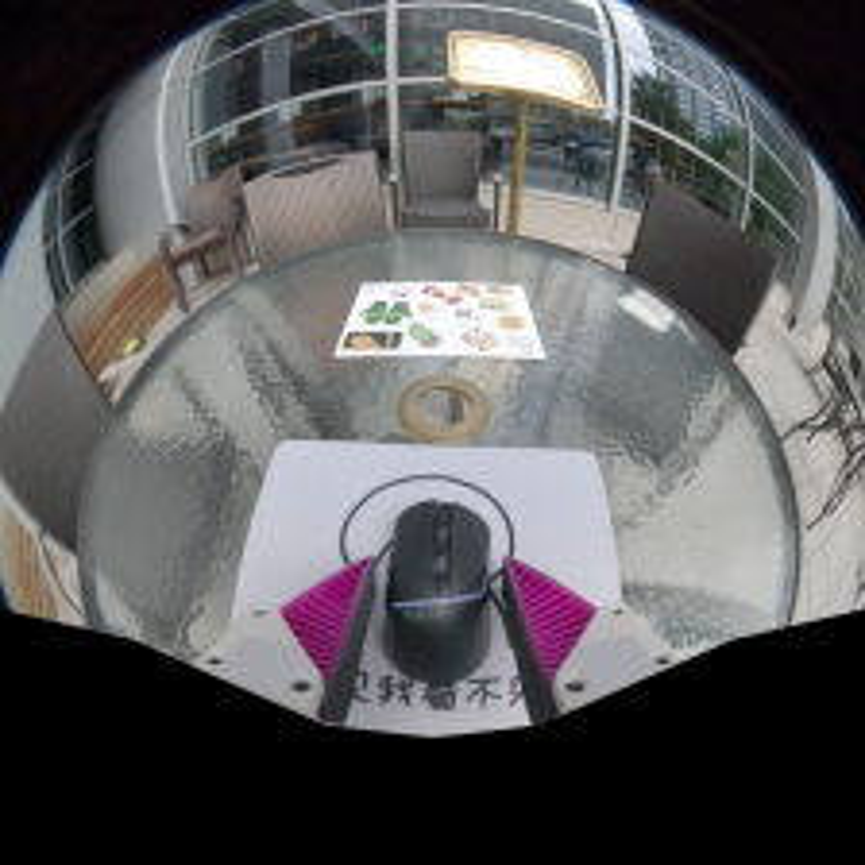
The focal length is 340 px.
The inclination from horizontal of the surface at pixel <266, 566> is 0°.
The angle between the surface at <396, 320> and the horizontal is 0°.
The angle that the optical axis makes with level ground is 54°.
